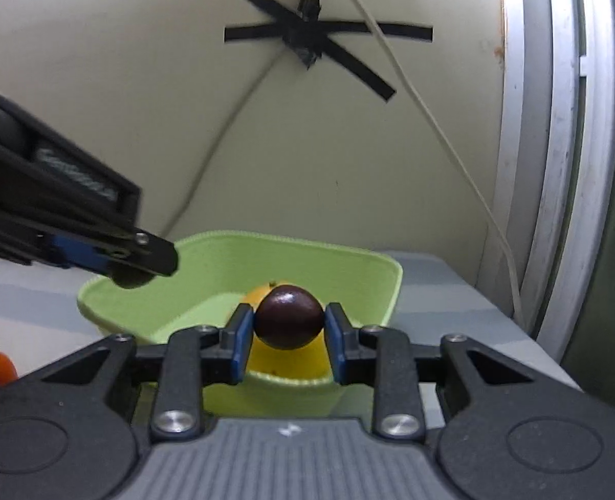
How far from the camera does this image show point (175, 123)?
39.2 cm

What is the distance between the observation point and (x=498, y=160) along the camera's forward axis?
44.0cm

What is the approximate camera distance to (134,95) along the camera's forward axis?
375 mm

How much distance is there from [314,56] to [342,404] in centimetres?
34.2

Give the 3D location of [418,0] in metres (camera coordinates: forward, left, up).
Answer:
(0.362, -0.135, 0.287)

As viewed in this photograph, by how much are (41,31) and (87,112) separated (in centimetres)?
13.6

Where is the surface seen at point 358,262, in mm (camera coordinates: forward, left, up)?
(295, -39, -10)

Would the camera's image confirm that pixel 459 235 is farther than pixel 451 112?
Yes

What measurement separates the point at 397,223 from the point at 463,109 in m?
0.16

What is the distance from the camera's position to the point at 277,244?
12.51 inches

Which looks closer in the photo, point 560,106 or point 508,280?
point 560,106

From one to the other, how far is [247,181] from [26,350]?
293 millimetres

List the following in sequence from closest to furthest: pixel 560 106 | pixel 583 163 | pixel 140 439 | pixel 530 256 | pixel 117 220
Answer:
pixel 140 439 < pixel 117 220 < pixel 583 163 < pixel 560 106 < pixel 530 256

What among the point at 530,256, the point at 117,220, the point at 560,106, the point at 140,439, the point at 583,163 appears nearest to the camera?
the point at 140,439

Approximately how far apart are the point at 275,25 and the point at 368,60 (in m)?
0.11

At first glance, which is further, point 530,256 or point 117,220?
point 530,256

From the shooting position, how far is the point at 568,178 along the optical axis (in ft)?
1.18

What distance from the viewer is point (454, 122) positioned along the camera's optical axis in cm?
41.8

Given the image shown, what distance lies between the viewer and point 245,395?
15.4cm

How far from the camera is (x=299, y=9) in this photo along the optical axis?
1.159 ft

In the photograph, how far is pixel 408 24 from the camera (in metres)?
0.37

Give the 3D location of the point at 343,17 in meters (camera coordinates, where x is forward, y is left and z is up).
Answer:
(0.365, -0.043, 0.256)

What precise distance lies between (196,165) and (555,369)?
0.40m
